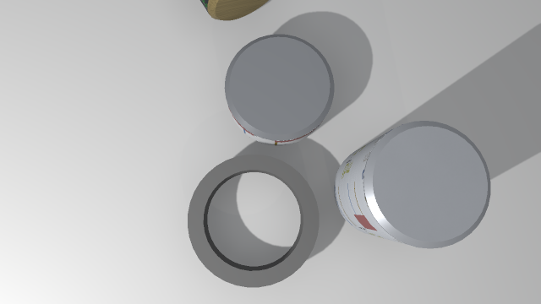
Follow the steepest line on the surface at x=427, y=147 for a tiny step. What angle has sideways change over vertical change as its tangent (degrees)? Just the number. 90
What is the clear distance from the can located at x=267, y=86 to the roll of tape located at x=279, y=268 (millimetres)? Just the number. 11
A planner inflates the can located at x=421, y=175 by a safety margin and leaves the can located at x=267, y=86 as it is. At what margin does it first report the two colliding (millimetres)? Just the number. 34
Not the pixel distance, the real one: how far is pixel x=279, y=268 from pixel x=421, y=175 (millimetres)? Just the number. 132
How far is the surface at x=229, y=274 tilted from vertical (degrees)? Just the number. 90
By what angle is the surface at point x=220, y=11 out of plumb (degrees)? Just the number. 0
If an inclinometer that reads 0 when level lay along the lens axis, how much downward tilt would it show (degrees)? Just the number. 83
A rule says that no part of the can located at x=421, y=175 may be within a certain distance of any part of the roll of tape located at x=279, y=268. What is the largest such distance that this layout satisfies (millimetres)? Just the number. 17
